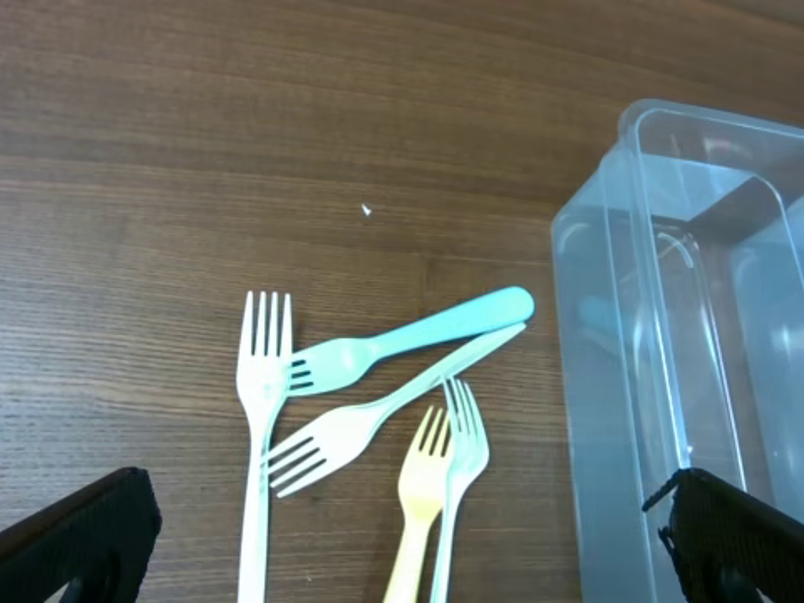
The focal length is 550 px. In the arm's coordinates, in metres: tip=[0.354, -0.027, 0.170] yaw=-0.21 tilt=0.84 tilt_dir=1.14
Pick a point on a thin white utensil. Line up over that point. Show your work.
Thin white utensil: at (320, 449)
Going straight down, the gripper lands at: (321, 501)
Offset right in the image ≈ -0.002 m
Offset up in the image ≈ 0.024 m
Image right, in the arm's axes = (cos(yaw), sin(yaw)) = (cos(-0.21), sin(-0.21)) = (0.978, -0.208)
Image up, in the arm's axes = (-sin(yaw), cos(yaw)) = (0.208, 0.978)
Move = offset right × image right + offset up × image up = -0.002 × (0.978, -0.208) + 0.024 × (0.208, 0.978) = (0.003, 0.024) m
New position = tip + move = (0.354, -0.027) + (0.003, 0.024) = (0.357, -0.003) m
Length of the move = √(0.003² + 0.024²) = 0.024 m
Lined up before moving (within 0.02 m)? 0.024 ≥ 0.02, so no
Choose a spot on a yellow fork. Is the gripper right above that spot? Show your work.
Yellow fork: at (424, 471)
Going straight down, the gripper lands at: (321, 501)
Offset right in the image ≈ 0.050 m
Offset up in the image ≈ 0.014 m
Image right, in the arm's axes = (cos(yaw), sin(yaw)) = (cos(-0.21), sin(-0.21)) = (0.978, -0.208)
Image up, in the arm's axes = (-sin(yaw), cos(yaw)) = (0.208, 0.978)
Move = offset right × image right + offset up × image up = 0.050 × (0.978, -0.208) + 0.014 × (0.208, 0.978) = (0.052, 0.003) m
New position = tip + move = (0.354, -0.027) + (0.052, 0.003) = (0.406, -0.024) m
Length of the move = √(0.052² + 0.003²) = 0.052 m
Lined up (within 0.02 m)? 0.052 ≥ 0.02, so no
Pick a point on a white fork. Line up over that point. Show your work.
White fork: at (265, 357)
Going straight down, the gripper lands at: (321, 501)
Offset right in the image ≈ -0.033 m
Offset up in the image ≈ 0.068 m
Image right, in the arm's axes = (cos(yaw), sin(yaw)) = (cos(-0.21), sin(-0.21)) = (0.978, -0.208)
Image up, in the arm's axes = (-sin(yaw), cos(yaw)) = (0.208, 0.978)
Move = offset right × image right + offset up × image up = -0.033 × (0.978, -0.208) + 0.068 × (0.208, 0.978) = (-0.018, 0.073) m
New position = tip + move = (0.354, -0.027) + (-0.018, 0.073) = (0.336, 0.046) m
Length of the move = √((-0.018)² + 0.073²) = 0.075 m
Lined up before moving (within 0.02 m)? 0.075 ≥ 0.02, so no
